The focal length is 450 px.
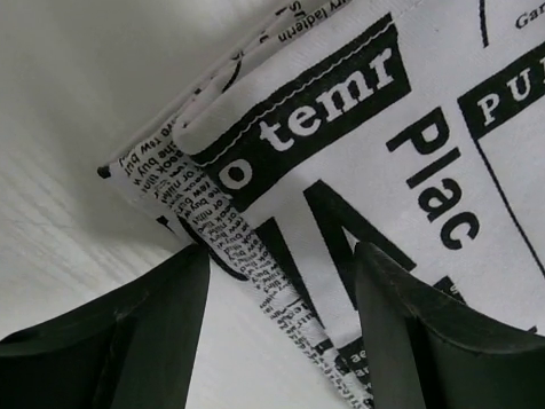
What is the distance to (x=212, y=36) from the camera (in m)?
0.11

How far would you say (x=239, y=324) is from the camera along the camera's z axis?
0.17 metres

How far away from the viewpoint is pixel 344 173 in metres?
0.14

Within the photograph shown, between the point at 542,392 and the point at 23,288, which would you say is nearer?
the point at 542,392

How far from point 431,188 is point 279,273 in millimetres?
58

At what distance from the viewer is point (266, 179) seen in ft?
0.43

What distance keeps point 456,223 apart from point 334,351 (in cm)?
6.8

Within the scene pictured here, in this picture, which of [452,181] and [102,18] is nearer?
[102,18]

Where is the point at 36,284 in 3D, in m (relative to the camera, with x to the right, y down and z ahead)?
(-0.072, 0.025, 0.140)

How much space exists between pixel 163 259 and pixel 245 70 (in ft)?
0.22

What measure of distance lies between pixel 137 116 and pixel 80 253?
4.8 centimetres

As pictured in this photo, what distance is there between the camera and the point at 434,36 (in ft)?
0.41

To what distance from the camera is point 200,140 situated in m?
0.12

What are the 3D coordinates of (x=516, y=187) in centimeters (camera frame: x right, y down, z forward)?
(8.8, -0.6, 15.5)

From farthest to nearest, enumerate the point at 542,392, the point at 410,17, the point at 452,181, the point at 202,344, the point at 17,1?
the point at 202,344
the point at 452,181
the point at 410,17
the point at 17,1
the point at 542,392

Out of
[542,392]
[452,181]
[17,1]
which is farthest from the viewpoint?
[452,181]

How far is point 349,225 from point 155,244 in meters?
0.06

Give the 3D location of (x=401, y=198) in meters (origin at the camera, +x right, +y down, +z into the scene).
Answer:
(0.043, -0.002, 0.146)

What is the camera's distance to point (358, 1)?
11.5 centimetres

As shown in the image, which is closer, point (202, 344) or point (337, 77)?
point (337, 77)

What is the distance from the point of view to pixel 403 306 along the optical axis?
87 millimetres

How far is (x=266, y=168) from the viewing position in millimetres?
129

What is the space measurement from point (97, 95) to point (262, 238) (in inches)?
2.48
